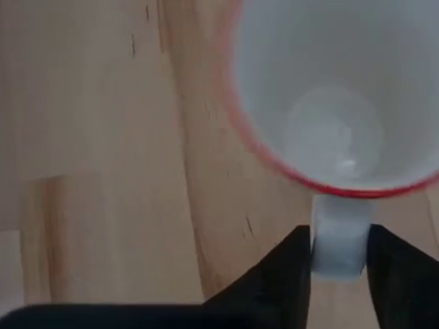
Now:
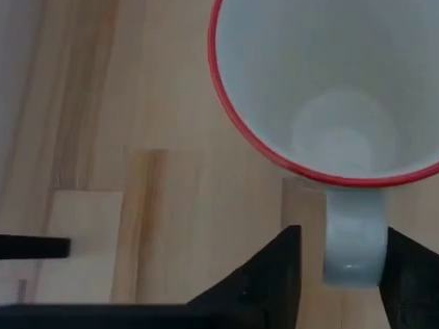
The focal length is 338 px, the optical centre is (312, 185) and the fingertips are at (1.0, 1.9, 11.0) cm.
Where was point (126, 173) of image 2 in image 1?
[20, 208]
